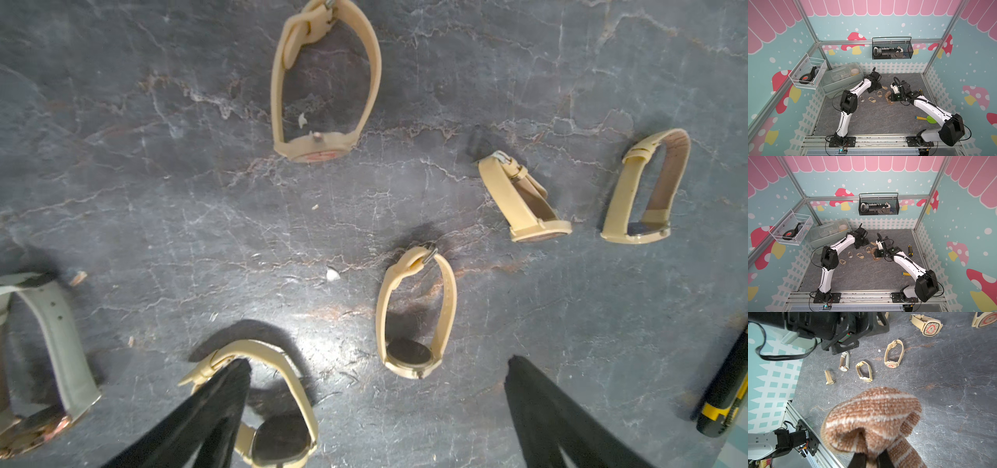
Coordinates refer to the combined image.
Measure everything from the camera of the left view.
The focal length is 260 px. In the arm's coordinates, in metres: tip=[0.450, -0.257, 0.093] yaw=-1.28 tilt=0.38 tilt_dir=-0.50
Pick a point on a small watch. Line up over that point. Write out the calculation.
Small watch: at (408, 353)
Going straight down, the gripper lands at: (344, 286)
Error right in the image ≈ 0.039 m
Error up in the image ≈ -0.042 m
Image right, in the arm's axes = (cos(yaw), sin(yaw)) = (cos(-1.28), sin(-1.28)) = (0.287, -0.958)
Image up, in the arm's axes = (-sin(yaw), cos(yaw)) = (0.958, 0.287)
Move = error right × image right + error up × image up = 0.039 × (0.287, -0.958) + (-0.042) × (0.958, 0.287) = (-0.029, -0.049) m
Goal = tip + move = (0.450, -0.257) + (-0.029, -0.049) = (0.421, -0.306) m
Distance to move = √((-0.029)² + (-0.049)²) = 0.057 m
Already lined up (within 0.02 m)? 0.057 ≥ 0.02, so no
